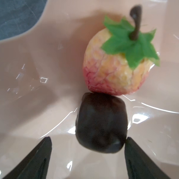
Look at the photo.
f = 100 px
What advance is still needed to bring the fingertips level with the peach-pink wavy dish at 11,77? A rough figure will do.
2 cm.

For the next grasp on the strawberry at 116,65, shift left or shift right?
Right.

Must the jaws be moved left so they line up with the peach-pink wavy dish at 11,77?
Yes.

